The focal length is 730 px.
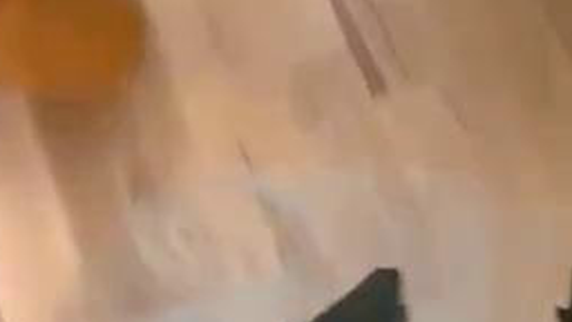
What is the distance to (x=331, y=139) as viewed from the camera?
0.357m

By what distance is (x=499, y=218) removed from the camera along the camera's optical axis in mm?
320

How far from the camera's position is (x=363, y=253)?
34.1 cm

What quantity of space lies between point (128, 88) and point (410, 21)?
0.504 ft

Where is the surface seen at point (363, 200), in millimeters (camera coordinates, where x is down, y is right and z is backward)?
(19, 38, -345)

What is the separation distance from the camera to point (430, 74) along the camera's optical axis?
0.344 m

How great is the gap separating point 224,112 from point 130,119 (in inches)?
2.08

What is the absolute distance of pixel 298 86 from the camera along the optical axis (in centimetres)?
36.8

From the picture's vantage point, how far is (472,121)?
13.10 inches

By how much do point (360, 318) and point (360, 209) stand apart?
0.863ft

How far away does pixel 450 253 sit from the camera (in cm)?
32.6

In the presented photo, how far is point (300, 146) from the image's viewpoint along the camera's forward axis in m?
0.362

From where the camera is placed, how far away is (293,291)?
13.78 inches

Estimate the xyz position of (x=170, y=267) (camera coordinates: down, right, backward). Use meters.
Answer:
(0.053, -0.055, -0.376)

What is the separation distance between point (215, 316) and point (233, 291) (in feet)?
0.048

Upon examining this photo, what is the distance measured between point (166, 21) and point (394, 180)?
15.3cm

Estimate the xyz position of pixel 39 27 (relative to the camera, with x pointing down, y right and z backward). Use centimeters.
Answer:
(-5.8, -10.5, -34.1)

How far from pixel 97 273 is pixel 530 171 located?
8.81 inches
